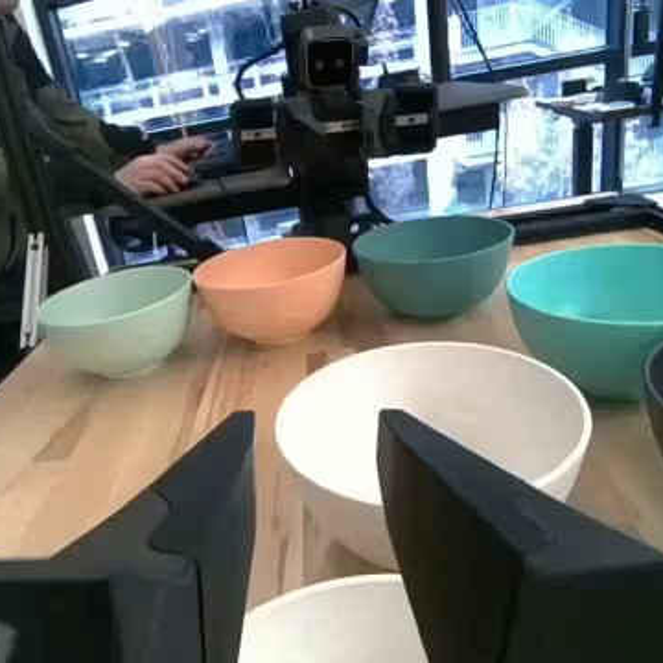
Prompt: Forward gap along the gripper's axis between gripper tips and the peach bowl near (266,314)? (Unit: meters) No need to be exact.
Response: Roughly 0.41 meters.

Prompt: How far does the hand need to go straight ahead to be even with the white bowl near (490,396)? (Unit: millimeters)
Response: Roughly 212 millimeters.

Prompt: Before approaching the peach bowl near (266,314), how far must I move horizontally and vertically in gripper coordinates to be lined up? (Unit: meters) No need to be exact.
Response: It's 0.01 meters left and 0.11 meters down.

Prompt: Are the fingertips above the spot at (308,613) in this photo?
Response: Yes.

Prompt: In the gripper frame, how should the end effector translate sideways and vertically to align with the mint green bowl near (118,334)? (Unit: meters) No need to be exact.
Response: Move 0.14 meters left and 0.12 meters down.

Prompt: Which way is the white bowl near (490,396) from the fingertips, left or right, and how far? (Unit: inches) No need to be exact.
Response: Right: 5 inches.

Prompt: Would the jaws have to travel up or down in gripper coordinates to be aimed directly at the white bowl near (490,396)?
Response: Move the gripper down.

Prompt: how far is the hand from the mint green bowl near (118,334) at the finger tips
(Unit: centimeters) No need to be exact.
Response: Roughly 42 centimeters.

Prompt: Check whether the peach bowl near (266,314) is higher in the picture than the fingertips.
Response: Yes.

